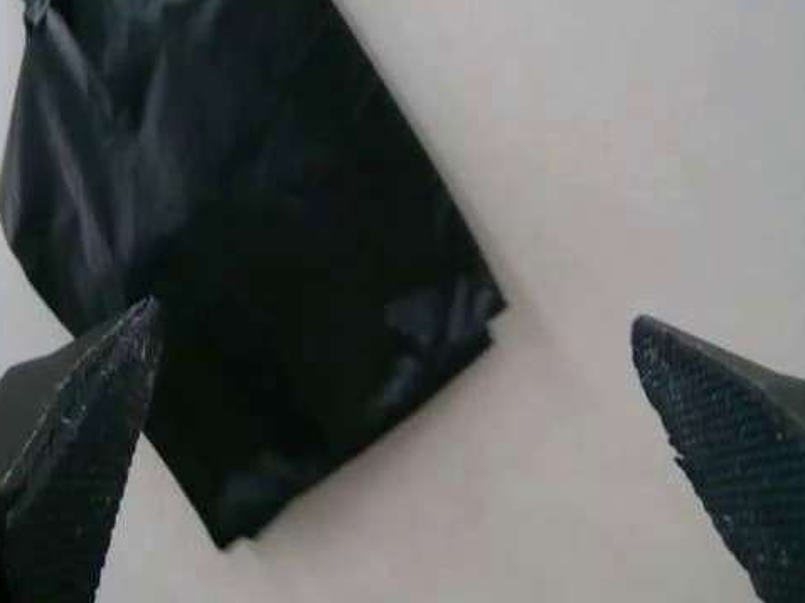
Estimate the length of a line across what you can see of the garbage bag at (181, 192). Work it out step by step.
Actual span ≈ 31.4 cm
Edges: (36, 287), (372, 68)
Span in the image = √((372 − 36)² + (287 − 68)²) = 401 px
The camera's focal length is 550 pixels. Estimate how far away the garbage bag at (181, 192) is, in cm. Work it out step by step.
Depth = focal length × actual span / span in the image = 550 × 31.4 / 401 = 43.1 cm
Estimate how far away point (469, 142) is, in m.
0.384
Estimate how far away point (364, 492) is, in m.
0.508
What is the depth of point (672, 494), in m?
0.434
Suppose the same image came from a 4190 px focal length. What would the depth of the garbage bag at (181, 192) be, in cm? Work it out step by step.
Depth = focal length × actual span / span in the image = 4190 × 31.4 / 401 = 328.1 cm
